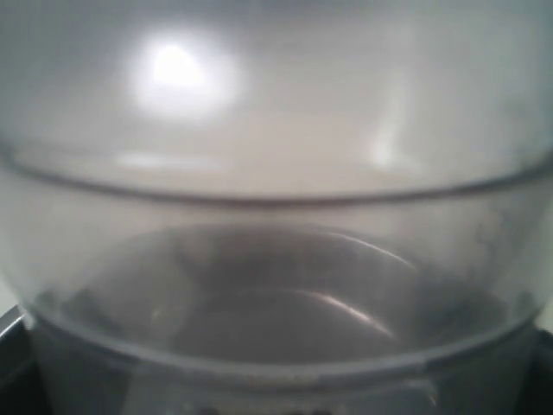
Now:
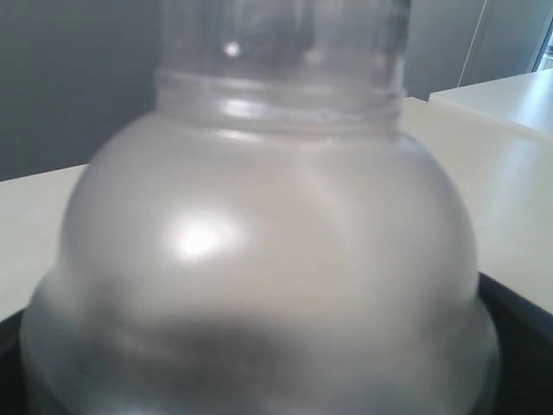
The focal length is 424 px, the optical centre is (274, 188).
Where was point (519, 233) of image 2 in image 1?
out of view
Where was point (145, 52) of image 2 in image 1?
out of view
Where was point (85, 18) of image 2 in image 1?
out of view
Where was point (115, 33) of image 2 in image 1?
out of view
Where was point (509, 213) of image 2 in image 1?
out of view
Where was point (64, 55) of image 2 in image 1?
out of view
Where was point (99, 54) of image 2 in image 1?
out of view
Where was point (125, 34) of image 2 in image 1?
out of view
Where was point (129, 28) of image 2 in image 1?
out of view
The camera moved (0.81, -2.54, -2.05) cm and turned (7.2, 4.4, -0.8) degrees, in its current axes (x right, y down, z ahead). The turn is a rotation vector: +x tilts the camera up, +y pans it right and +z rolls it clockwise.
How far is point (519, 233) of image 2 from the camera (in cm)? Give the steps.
Same point in image 1: out of view, so can't triangulate
Depth by eye ≈ 44.1 cm
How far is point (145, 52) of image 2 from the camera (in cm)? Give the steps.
Same point in image 1: out of view, so can't triangulate
Depth by eye ≈ 77.5 cm
